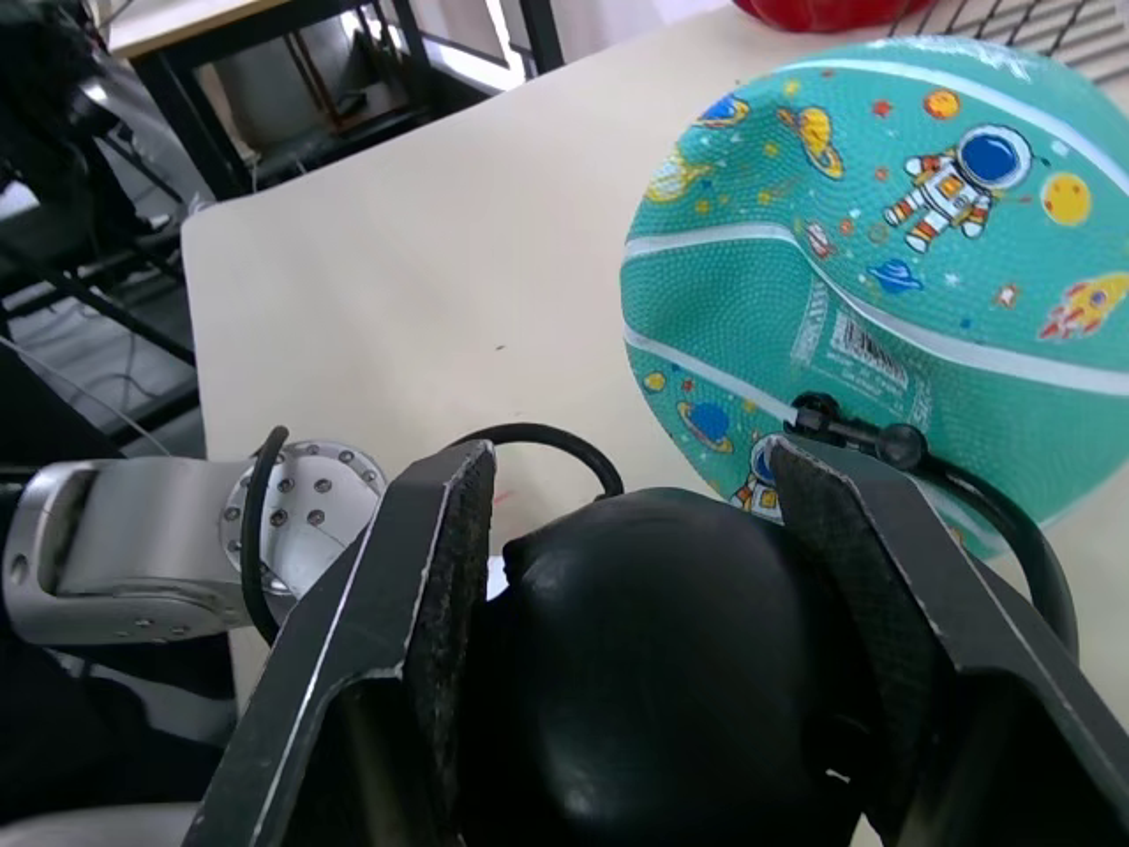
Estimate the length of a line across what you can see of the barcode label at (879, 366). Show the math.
Actual size ~ 2.9 cm
Edge pixels: (835, 327), (903, 388)
Size in pixels = sqrt((903 - 835)**2 + (388 - 327)**2) = 91 px
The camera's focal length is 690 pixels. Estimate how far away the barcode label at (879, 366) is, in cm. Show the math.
Depth = focal length * actual size / size in pixels = 690 * 2.9 / 91 = 22.0 cm
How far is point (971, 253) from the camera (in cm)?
17.4
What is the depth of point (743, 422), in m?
0.261
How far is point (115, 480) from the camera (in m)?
0.250
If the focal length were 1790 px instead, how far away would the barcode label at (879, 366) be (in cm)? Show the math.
Depth = focal length * actual size / size in pixels = 1790 * 2.9 / 91 = 57.0 cm
